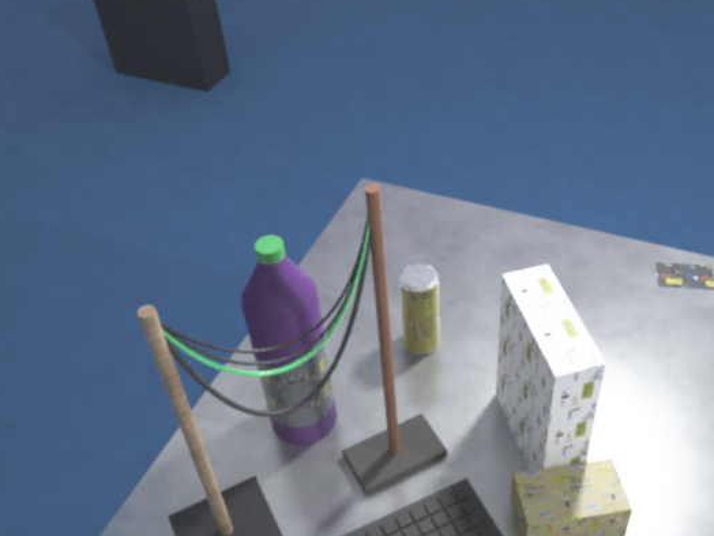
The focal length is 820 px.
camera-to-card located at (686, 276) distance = 123.9 cm
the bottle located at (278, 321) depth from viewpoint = 91.8 cm
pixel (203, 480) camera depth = 89.8 cm
